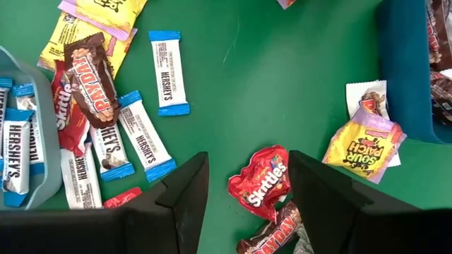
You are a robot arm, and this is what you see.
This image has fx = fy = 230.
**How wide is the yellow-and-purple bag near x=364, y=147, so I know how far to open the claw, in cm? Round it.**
6 centimeters

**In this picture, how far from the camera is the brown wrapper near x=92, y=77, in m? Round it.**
0.22 meters

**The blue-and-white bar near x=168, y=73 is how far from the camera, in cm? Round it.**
25 centimeters

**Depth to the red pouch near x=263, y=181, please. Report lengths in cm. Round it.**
24 centimeters

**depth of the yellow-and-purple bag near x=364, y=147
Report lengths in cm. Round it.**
24 centimeters

